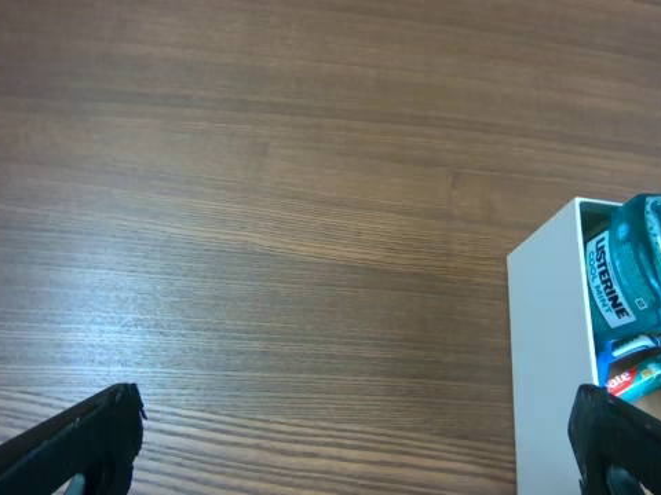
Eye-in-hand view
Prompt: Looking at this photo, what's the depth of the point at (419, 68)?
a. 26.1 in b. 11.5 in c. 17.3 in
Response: c. 17.3 in

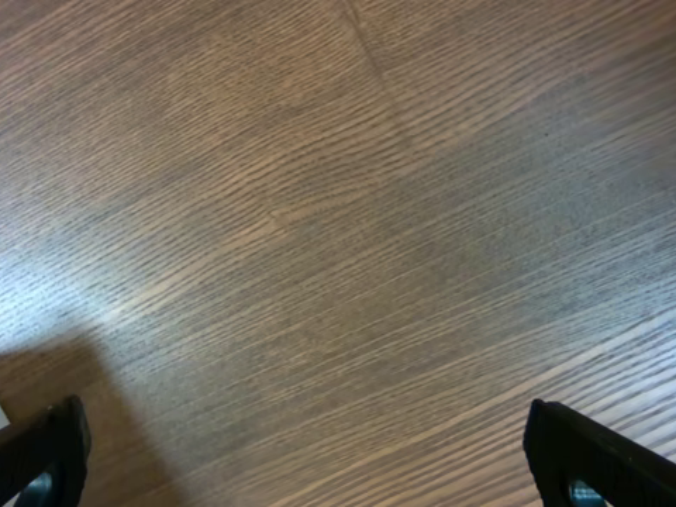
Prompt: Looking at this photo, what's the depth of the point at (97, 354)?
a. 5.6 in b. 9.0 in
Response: b. 9.0 in

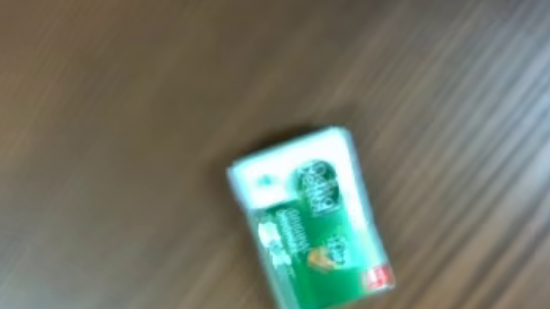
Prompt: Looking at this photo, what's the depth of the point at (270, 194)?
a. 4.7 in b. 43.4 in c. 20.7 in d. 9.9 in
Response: d. 9.9 in

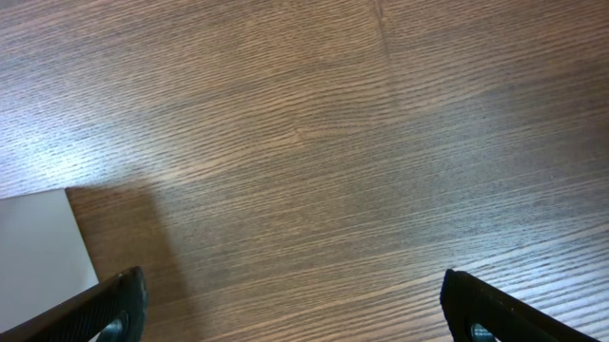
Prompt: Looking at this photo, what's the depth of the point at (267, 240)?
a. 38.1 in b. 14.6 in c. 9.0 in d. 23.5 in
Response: c. 9.0 in

